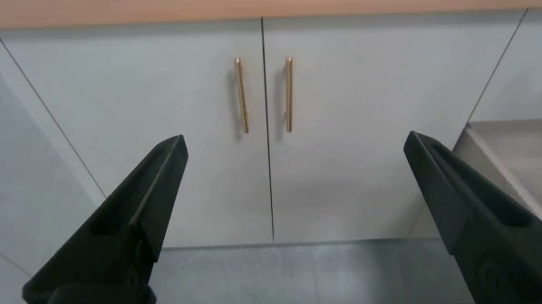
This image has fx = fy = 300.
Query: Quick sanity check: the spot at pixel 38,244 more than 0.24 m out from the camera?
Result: yes
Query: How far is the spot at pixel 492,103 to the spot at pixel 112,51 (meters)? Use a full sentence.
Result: Measured in 3D, the distance from the spot at pixel 492,103 to the spot at pixel 112,51 is 0.668 m.
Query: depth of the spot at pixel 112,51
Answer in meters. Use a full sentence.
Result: The spot at pixel 112,51 has a depth from the camera of 0.439 m.
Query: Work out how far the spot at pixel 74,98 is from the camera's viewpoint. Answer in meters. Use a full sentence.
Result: The spot at pixel 74,98 sits 0.495 m from the camera.
